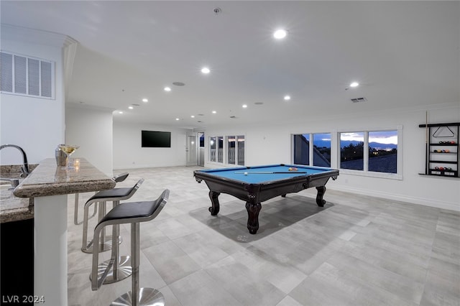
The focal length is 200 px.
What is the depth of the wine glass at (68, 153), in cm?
180.3
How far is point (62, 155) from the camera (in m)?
1.641
